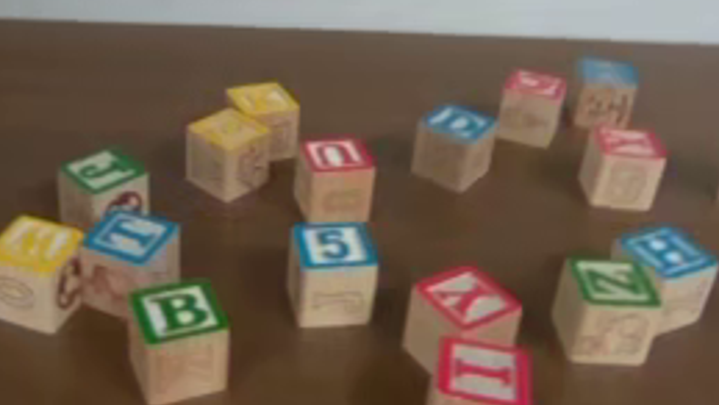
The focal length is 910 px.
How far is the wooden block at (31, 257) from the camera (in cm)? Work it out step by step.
Real size ≈ 4.4 cm
Endpoints: (31, 217), (31, 328)
Size in pixels = 328 − 217 = 111 px
Distance = focal length × real size ÷ size in pixels = 910 × 4.4 ÷ 111 = 36.1 cm
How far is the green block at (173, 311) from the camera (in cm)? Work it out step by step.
Real size ≈ 2.9 cm
Endpoints: (136, 320), (214, 302)
Size in pixels = √((214 − 136)² + (320 − 302)²) = 80 px
Distance = focal length × real size ÷ size in pixels = 910 × 2.9 ÷ 80 = 33.0 cm
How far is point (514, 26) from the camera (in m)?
0.64
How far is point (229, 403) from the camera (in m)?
0.33
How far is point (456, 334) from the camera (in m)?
0.33
